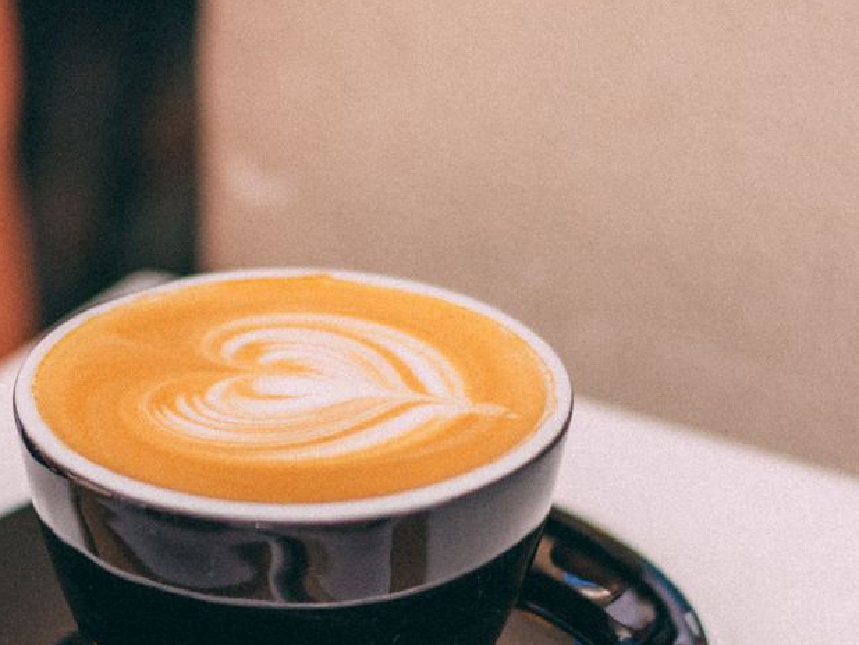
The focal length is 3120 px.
[request] Guess how far the point at column 240, row 598 is from the lens. Give it in cm. Just the number.
[reply] 50.0
[request] Which is closer to the camera if you compare the point at column 657, row 63 and the black coffee cup seen at column 295, row 594?
[reply] black coffee cup seen at column 295, row 594
[request] How far away from the viewer does the point at column 411, row 396 sit, in cm? Just the number.
[reply] 53.9
[request] distance camera the point at column 75, row 468
Give it in cm. Just the number.
[reply] 50.4
[request] How far off is the point at column 411, row 396 from the black coffee cup seen at column 295, row 594, in cm? Just the number.
[reply] 5.5
